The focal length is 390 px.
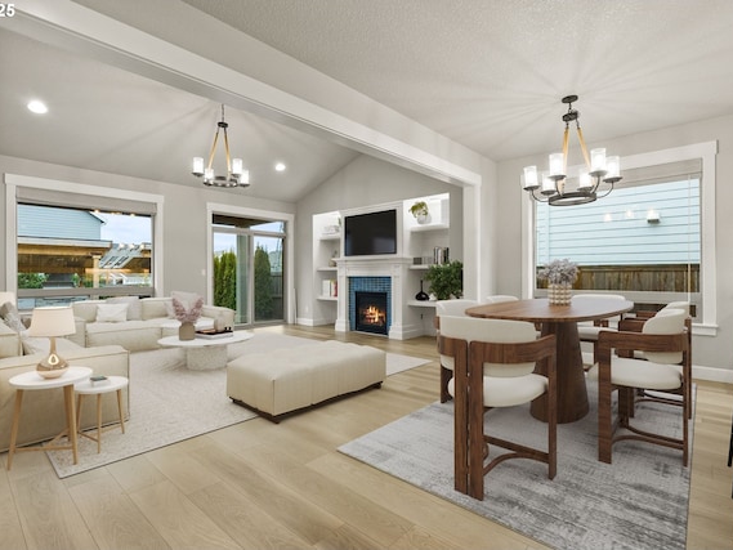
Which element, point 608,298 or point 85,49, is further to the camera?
point 608,298

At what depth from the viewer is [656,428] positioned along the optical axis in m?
2.70

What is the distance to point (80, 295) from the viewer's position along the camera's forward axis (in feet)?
19.2

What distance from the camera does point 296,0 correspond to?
7.78ft

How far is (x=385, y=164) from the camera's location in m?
6.93

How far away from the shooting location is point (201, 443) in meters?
2.52

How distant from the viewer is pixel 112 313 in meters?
5.50

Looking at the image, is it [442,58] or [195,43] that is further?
[442,58]

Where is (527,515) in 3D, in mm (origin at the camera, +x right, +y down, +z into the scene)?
(720, 1077, 1735)

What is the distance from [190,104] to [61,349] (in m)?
3.23

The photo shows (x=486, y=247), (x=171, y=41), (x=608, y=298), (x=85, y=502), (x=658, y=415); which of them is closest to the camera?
(x=85, y=502)

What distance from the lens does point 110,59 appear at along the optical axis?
2.20m

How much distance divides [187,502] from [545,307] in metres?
2.67

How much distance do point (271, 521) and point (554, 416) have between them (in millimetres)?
1468

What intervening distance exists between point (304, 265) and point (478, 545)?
23.4ft

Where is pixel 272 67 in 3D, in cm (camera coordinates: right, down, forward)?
(-69, -152, 285)

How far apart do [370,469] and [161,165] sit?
585 centimetres

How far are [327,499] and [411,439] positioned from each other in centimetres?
79

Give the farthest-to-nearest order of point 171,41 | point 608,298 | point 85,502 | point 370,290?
point 370,290 → point 608,298 → point 171,41 → point 85,502

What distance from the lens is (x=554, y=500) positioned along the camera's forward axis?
1.85m

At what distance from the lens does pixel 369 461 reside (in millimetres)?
2244

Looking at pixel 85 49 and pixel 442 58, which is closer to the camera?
pixel 85 49

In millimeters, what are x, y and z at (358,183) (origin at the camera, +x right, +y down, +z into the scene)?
(-145, -1731, 7352)
